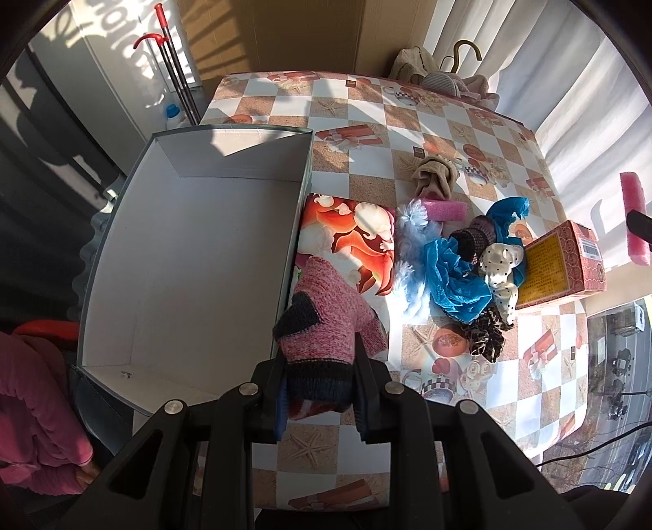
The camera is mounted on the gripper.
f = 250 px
Input: what depth is the surface at (301,364) at
In centimeters, please. Tell me briefly.
Output: Depth: 8.4 cm.
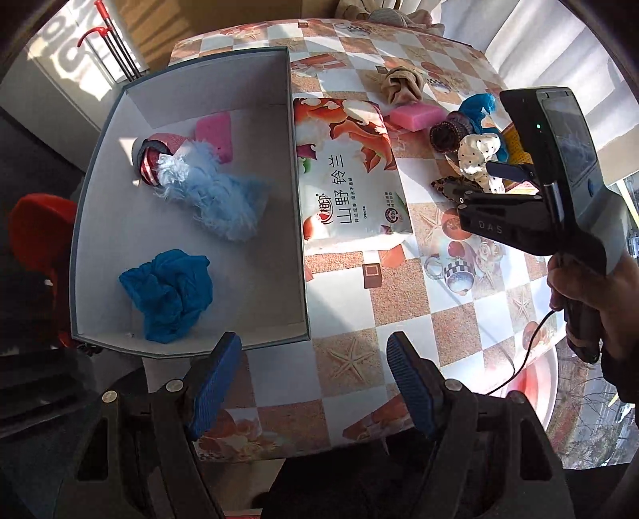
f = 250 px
Input: what depth is the surface at (339,76) at
In centimeters, please. Tell me briefly.
Output: Depth: 28.3 cm.
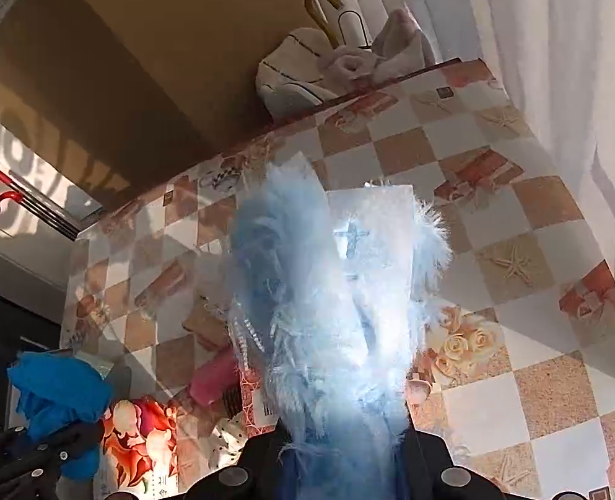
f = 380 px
Input: what depth is the surface at (171,18) at
In centimeters, please. Tell me briefly.
Output: Depth: 55.8 cm.
